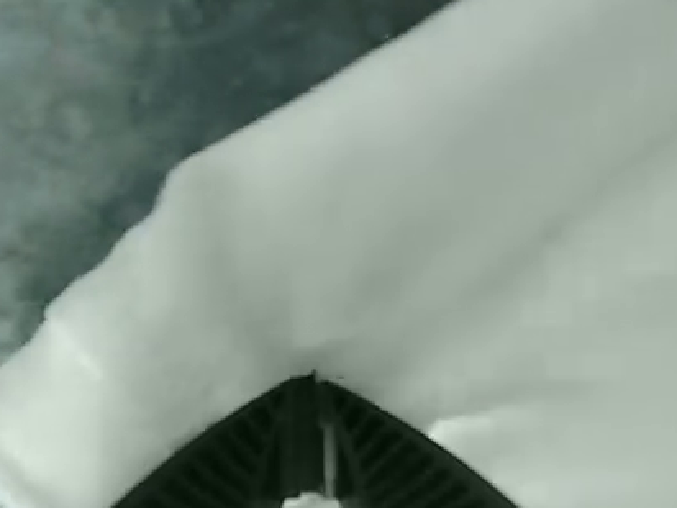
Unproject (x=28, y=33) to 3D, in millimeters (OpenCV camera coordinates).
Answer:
(-43, -31, 105)

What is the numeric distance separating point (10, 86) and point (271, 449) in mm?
70

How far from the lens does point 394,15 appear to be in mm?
104

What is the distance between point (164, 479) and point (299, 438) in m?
0.027

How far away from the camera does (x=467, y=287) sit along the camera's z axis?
0.484ft

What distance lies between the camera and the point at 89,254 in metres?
0.117

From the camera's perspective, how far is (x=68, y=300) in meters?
0.122

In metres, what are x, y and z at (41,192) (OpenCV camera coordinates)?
(-0.045, -0.009, 0.113)

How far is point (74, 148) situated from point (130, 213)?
0.040ft

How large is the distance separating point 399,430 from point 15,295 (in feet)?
0.222

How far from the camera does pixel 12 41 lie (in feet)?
0.347

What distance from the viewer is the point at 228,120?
10.9 cm

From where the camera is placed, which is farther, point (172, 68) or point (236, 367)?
point (236, 367)

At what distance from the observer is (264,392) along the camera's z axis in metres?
0.141

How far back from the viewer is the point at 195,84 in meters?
0.107

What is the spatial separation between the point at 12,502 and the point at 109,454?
2.0 centimetres

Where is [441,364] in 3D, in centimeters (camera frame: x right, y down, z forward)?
(2.1, 2.3, 15.2)

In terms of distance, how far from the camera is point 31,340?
0.125 m

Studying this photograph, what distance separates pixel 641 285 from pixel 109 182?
0.342 ft
